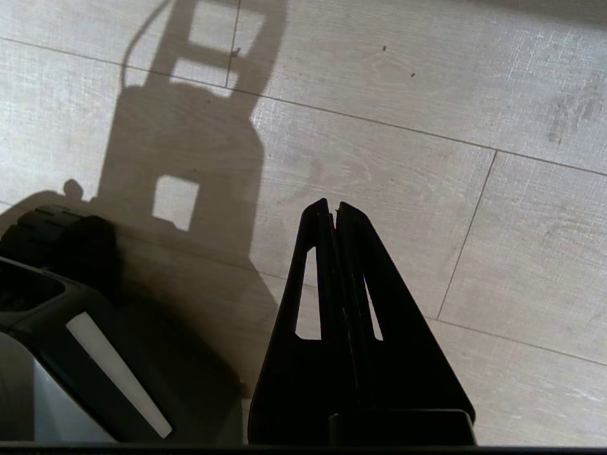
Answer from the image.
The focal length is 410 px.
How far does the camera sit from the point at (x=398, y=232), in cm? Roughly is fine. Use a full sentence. The point at (x=398, y=232) has a depth from the camera of 45 cm.
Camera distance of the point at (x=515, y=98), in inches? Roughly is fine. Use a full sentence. Along the camera's viewing axis, the point at (x=515, y=98) is 16 in out.
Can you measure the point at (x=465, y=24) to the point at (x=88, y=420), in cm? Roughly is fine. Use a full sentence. The distance from the point at (x=465, y=24) to the point at (x=88, y=420) is 46 cm.
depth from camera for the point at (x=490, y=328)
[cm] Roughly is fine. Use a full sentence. The camera is separated from the point at (x=490, y=328) by 46 cm.
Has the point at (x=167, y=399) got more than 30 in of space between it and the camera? No
